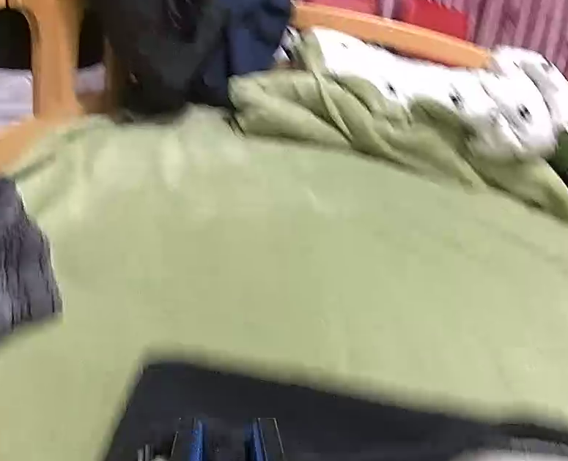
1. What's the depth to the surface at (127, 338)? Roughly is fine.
Its depth is about 29 cm.
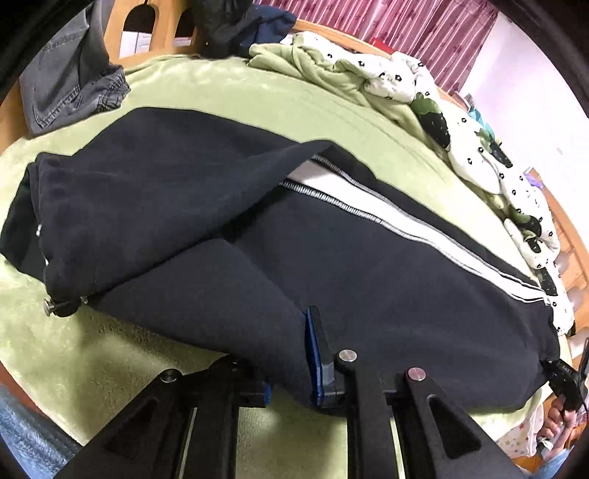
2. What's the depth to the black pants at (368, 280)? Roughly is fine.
Its depth is about 16 cm.
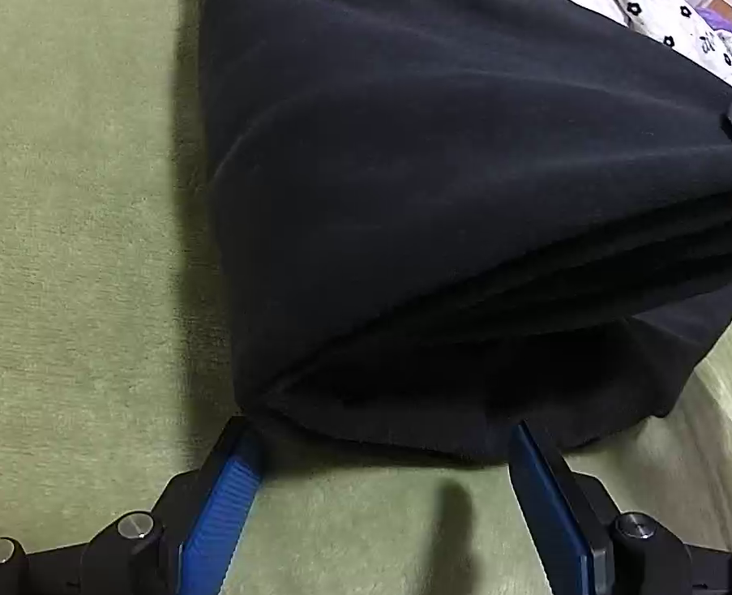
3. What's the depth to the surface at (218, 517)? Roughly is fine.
Its depth is about 8 cm.
